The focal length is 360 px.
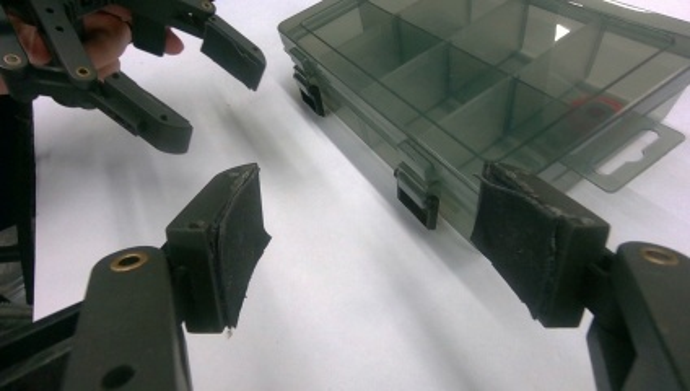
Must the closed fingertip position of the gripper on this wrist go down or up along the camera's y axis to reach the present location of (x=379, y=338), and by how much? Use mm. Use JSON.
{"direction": "down", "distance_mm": 57}

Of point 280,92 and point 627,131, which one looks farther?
point 280,92

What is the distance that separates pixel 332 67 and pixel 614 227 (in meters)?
0.162

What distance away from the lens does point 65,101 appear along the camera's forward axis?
15.3 cm

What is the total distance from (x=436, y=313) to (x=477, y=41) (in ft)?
0.532

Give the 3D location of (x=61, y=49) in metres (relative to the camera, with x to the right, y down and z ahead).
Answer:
(-0.119, -0.061, 0.147)

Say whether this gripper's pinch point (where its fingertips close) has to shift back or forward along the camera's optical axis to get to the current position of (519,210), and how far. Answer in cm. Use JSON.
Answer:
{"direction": "back", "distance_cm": 2.9}

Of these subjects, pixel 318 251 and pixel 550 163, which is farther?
pixel 318 251

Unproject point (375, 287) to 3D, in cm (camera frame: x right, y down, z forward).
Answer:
(1.5, 4.4, 17.0)

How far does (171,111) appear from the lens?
15.5 cm

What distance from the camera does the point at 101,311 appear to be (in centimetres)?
5.7

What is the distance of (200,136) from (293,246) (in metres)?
0.138

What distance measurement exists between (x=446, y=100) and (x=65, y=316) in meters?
0.219

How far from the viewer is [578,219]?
70 millimetres

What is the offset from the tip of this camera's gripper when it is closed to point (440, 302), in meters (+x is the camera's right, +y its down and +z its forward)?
(0.034, 0.042, 0.046)

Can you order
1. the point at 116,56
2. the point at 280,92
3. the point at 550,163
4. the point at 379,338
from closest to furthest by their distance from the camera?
the point at 550,163
the point at 379,338
the point at 116,56
the point at 280,92

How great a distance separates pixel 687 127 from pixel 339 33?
216mm

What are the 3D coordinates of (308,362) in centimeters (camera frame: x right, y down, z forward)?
(-1.6, 7.5, 15.8)

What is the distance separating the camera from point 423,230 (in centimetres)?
18.1

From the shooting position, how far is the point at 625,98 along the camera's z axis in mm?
158

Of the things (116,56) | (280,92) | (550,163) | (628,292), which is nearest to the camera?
(628,292)

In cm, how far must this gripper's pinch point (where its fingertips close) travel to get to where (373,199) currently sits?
8.8

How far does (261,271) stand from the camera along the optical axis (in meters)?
0.191

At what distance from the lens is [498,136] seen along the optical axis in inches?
7.85

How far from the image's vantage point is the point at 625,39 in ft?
0.592

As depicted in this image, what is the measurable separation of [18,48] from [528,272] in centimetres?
19.8

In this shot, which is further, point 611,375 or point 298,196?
point 298,196
